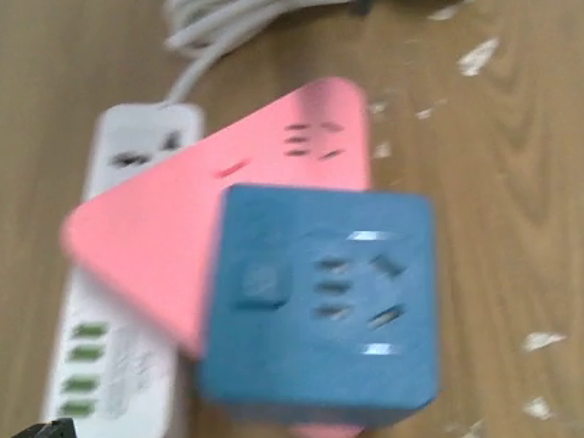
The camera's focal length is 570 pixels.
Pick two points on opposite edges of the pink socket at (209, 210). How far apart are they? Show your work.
Physical span ≈ 12.8 cm
Edges: (123, 296), (342, 79)
Span in the image = √((342 - 123)² + (296 - 79)²) = 308 px
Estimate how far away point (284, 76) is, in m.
0.299
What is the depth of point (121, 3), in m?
0.371
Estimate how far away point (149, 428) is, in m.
0.213
